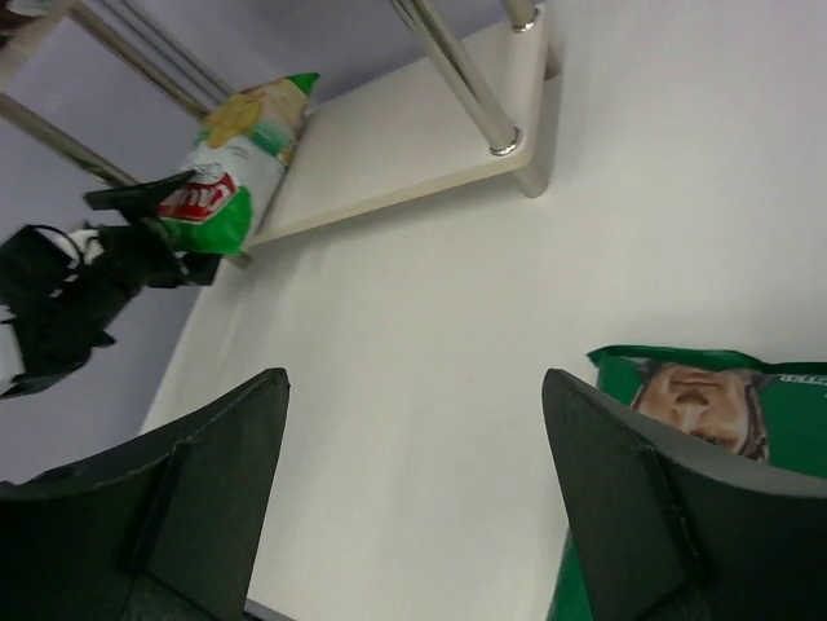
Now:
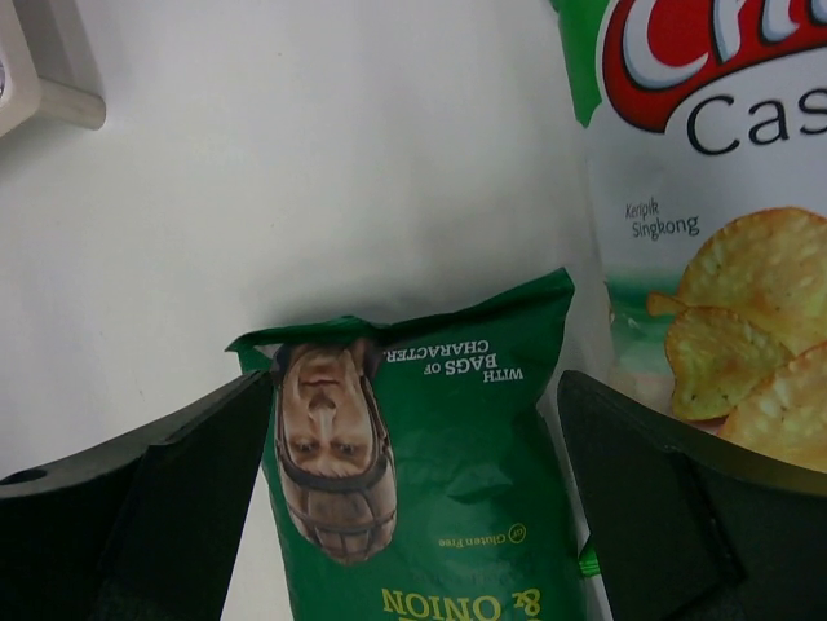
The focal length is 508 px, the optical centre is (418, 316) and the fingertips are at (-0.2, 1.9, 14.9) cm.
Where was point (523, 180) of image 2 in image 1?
out of view
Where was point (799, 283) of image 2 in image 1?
out of view
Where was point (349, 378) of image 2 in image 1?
[732, 385]
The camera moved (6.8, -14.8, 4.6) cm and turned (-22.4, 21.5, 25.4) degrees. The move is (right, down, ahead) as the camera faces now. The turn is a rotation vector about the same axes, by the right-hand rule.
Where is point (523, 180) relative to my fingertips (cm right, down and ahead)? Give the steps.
Match in image 1: out of view, so can't triangulate
Estimated depth ~ 25.3 cm
Right of the camera = (x - centre x) * depth / focal length = (523 - 418) * 25.3 / 508 = 5.2 cm
Down from the camera = (y - centre y) * depth / focal length = (180 - 316) * 25.3 / 508 = -6.8 cm
From the fingertips = (right, down, depth) - fingertips = (5.2, -6.8, 25.3) - (-0.2, 1.9, 14.9) = (5.4, -8.7, 10.4) cm
If I closed now, would that point be between the fingertips? no
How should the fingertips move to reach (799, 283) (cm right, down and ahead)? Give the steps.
Match in image 1: out of view, so can't triangulate
Estimated depth ~ 15.1 cm
Right of the camera ~ 11.5 cm
Down from the camera ~ -1.0 cm
From the fingertips = (right, down, depth) - fingertips = (11.5, -1.0, 15.1) - (-0.2, 1.9, 14.9) = (11.7, -2.9, 0.2) cm
If I closed now, would that point be between the fingertips? no
